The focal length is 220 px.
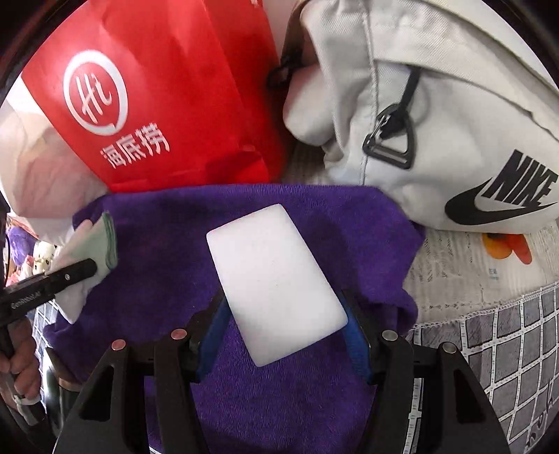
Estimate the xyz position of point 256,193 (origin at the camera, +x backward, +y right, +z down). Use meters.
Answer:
(-0.156, -0.020, -0.033)

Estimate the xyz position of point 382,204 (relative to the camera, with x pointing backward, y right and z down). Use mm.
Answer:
(-127, 63, -21)

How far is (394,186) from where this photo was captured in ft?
0.413

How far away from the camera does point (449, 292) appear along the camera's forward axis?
4.86 inches

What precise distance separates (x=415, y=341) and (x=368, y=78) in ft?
0.554

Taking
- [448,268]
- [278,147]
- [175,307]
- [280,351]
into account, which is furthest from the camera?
[278,147]

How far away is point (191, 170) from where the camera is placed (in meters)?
0.160

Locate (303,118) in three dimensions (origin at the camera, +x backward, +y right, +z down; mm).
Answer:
(-135, 14, -84)

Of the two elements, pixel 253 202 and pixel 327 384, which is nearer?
pixel 327 384

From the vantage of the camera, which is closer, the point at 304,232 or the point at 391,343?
the point at 391,343

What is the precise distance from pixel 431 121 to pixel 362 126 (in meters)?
0.045

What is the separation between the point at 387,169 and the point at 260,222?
86 millimetres

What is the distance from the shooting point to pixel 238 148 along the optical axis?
5.54 inches

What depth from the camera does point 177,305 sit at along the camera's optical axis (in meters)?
0.156

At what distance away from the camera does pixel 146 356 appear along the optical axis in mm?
60

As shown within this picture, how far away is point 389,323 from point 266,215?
9.1cm

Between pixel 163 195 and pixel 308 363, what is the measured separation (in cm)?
18.8

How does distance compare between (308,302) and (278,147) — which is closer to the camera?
(308,302)

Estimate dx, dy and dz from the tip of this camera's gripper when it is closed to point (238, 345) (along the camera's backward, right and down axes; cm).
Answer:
(-0.5, -3.3, 3.8)

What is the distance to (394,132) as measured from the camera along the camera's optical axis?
0.105 metres

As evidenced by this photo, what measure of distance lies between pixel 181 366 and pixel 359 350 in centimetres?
6.6

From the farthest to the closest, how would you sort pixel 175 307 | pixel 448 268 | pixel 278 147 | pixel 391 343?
pixel 278 147
pixel 175 307
pixel 448 268
pixel 391 343

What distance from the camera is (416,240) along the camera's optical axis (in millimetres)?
108

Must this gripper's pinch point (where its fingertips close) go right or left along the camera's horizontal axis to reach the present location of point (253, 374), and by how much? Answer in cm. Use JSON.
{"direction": "left", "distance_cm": 2.2}

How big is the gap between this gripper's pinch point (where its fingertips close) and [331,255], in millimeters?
38

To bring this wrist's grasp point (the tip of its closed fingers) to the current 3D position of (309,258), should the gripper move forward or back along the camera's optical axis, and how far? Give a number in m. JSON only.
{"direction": "back", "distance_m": 0.019}

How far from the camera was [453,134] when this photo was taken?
0.084 m
